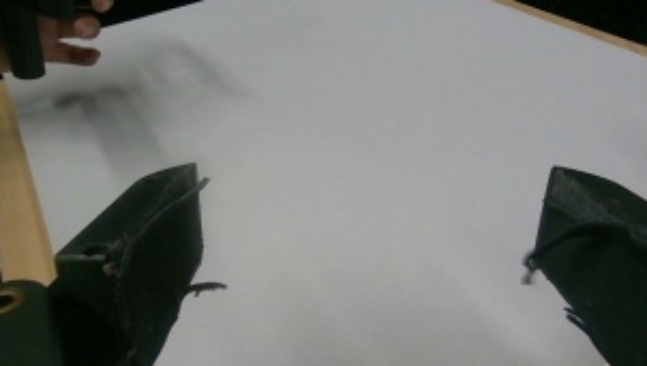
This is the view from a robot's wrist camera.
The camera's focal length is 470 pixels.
(1) Is the surface at (140, 5) at less than 80 in from the camera? Reply YES or NO.
Solution: YES
(2) Checking: how far is the surface at (639, 123) from my camera right now? Reply in plain English.
Solution: Along the camera's viewing axis, the surface at (639, 123) is 13.7 in out.
(3) Let me know the depth of the surface at (628, 232). Reply in plain English.
Solution: The surface at (628, 232) has a depth from the camera of 2.9 in.
(4) What's the depth of the surface at (166, 204) in this frame? Reply in plain English.
Solution: By my estimate, the surface at (166, 204) is 3.2 in from the camera.
(5) From where this photo was taken, how far away is the surface at (438, 157)? Reply in plain English.
Solution: In camera coordinates, the surface at (438, 157) has a depth of 13.2 in.
